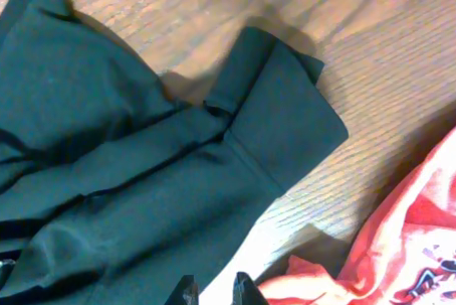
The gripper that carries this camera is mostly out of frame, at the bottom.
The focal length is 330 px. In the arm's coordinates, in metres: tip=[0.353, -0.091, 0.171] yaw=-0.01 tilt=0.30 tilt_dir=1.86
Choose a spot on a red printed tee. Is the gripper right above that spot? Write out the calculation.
Red printed tee: pixel (438, 251)
Going straight down, the gripper lands at: (233, 191)
Offset right in the picture ≈ 0.164 m
Offset up in the picture ≈ -0.043 m
Picture right, in the arm's axes = (cos(yaw), sin(yaw)) = (cos(-0.01), sin(-0.01)) = (1.000, -0.010)
Picture up, in the arm's axes = (-sin(yaw), cos(yaw)) = (0.010, 1.000)
Move = offset right × picture right + offset up × picture up = 0.164 × (1.000, -0.010) + (-0.043) × (0.010, 1.000) = (0.164, -0.045) m
Goal = tip + move = (0.353, -0.091) + (0.164, -0.045) = (0.517, -0.136) m
Length of the move = √(0.164² + (-0.045)²) = 0.170 m
Lined up (within 0.02 m)? 0.170 ≥ 0.02, so no
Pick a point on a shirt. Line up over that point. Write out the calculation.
Shirt: pixel (95, 181)
Going straight down, the gripper lands at: (233, 191)
Offset right in the picture ≈ -0.115 m
Offset up in the picture ≈ 0.006 m
Picture right, in the arm's axes = (cos(yaw), sin(yaw)) = (cos(-0.01), sin(-0.01)) = (1.000, -0.010)
Picture up, in the arm's axes = (-sin(yaw), cos(yaw)) = (0.010, 1.000)
Move = offset right × picture right + offset up × picture up = -0.115 × (1.000, -0.010) + 0.006 × (0.010, 1.000) = (-0.115, 0.007) m
Goal = tip + move = (0.353, -0.091) + (-0.115, 0.007) = (0.238, -0.084) m
Length of the move = √((-0.115)² + 0.007²) = 0.115 m
Lined up before moving (within 0.02 m)? 0.115 ≥ 0.02, so no
